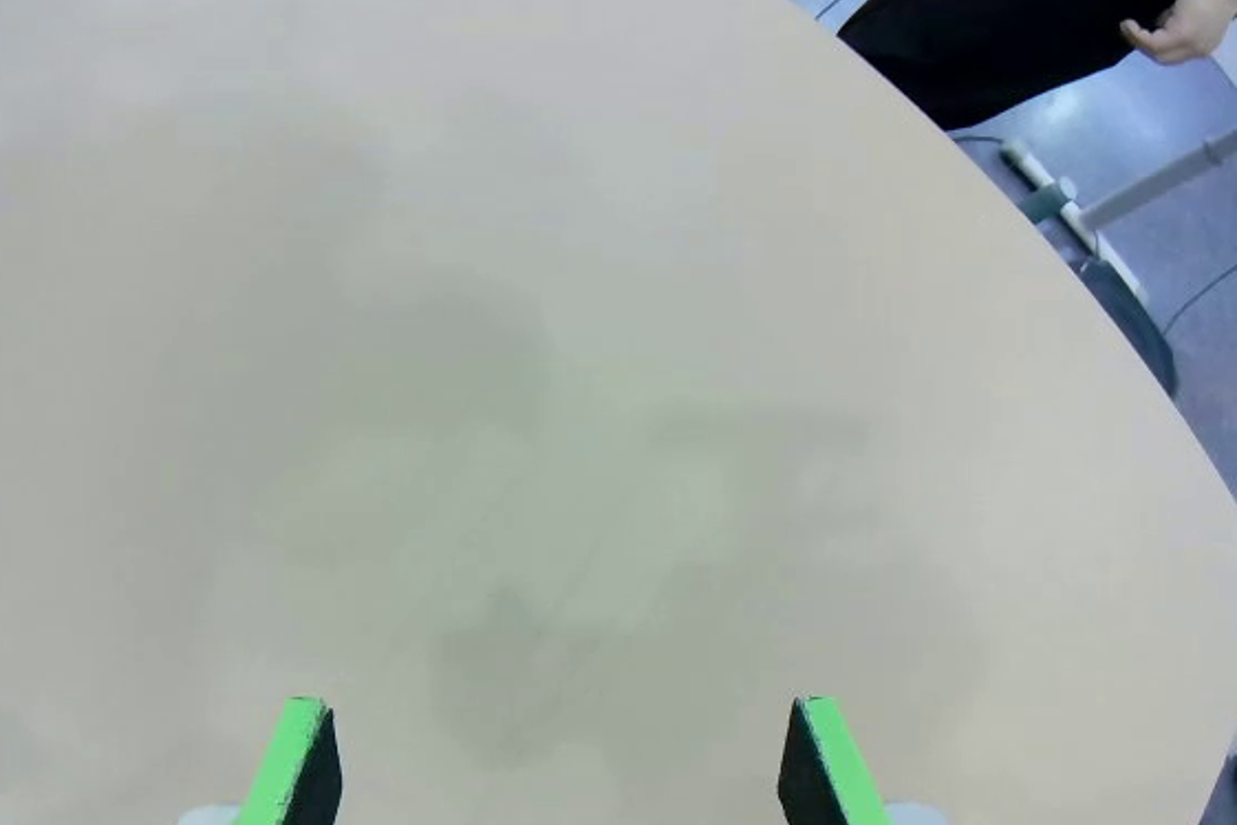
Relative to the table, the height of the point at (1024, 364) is 0 millimeters.
